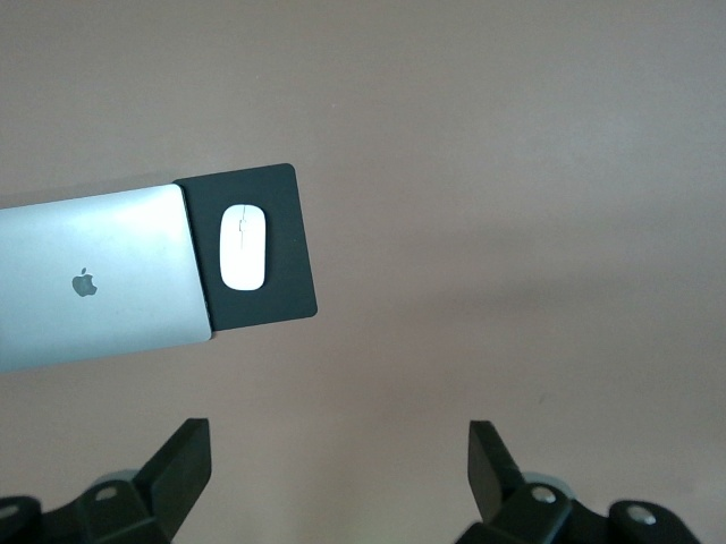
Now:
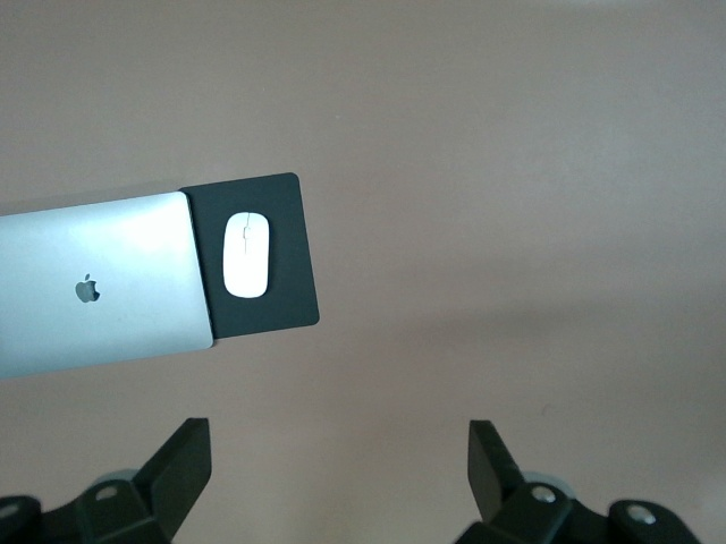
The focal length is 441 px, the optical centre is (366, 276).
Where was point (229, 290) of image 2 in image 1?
[226, 283]
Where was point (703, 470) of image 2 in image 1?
[700, 457]
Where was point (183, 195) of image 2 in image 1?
[177, 187]
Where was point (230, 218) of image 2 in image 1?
[226, 210]
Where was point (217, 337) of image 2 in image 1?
[215, 329]
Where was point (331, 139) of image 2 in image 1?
[327, 129]
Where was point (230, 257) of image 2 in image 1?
[227, 250]
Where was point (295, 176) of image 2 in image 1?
[291, 166]
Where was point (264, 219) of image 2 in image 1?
[260, 211]
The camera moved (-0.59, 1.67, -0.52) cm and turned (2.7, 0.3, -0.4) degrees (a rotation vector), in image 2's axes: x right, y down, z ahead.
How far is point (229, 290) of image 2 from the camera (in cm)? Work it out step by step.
Same point in image 1: (226, 283)
Lens distortion: small
With the camera's turn undone = (226, 283) rotated by (-2.7, -0.3, 0.4) degrees = (223, 303)
Parallax in y = 303 − 290 = 13 px
Pixels from centre = 303 − 276 = 27 px
Depth = (focal length × move down − pixels from centre × move ahead) ÷ parallax = (441 × 1.67 − 27 × (-0.52)) ÷ 13 = (736.47 − (-14.04)) ÷ 13 = 750.51 ÷ 13 = 57.7 cm
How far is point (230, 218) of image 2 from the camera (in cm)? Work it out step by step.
Same point in image 1: (226, 210)
Lens distortion: small
With the camera's turn undone = (226, 210) rotated by (-2.7, -0.3, 0.4) degrees = (225, 230)
Parallax in y = 230 − 218 = 12 px
Pixels from centre = 230 − 276 = -46 px
Depth = (focal length × move down − pixels from centre × move ahead) ÷ parallax = (441 × 1.67 − (-46) × (-0.52)) ÷ 12 = (736.47 − 23.92) ÷ 12 = 712.55 ÷ 12 = 59.4 cm
